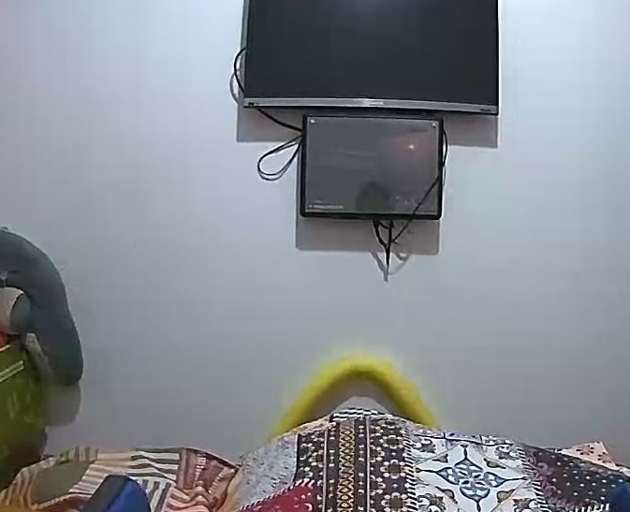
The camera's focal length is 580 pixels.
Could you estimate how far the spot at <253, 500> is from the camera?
Roughly 86.4 centimeters.

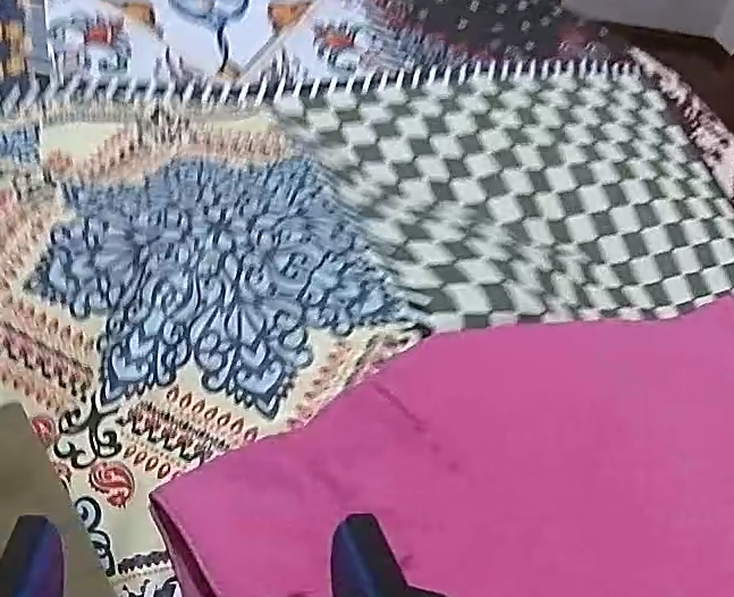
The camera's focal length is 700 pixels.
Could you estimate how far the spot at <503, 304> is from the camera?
Roughly 26.9 centimeters.

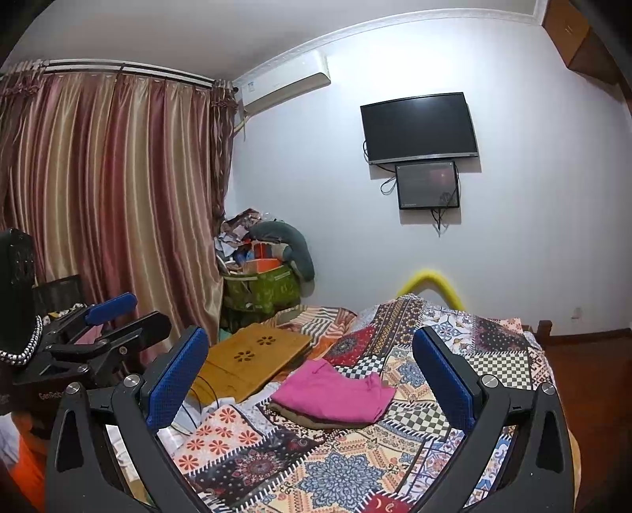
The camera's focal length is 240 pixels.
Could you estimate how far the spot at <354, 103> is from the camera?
Roughly 149.2 centimeters.

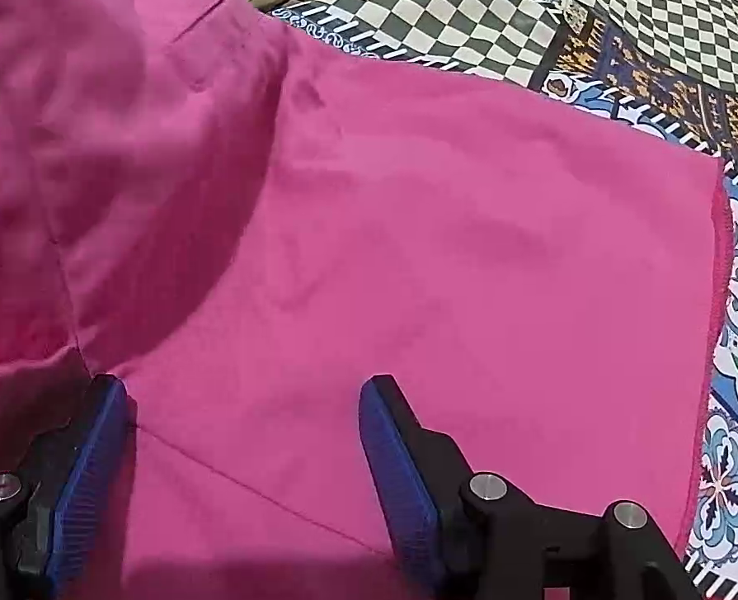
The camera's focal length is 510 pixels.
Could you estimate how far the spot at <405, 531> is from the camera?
Roughly 8.5 centimeters.

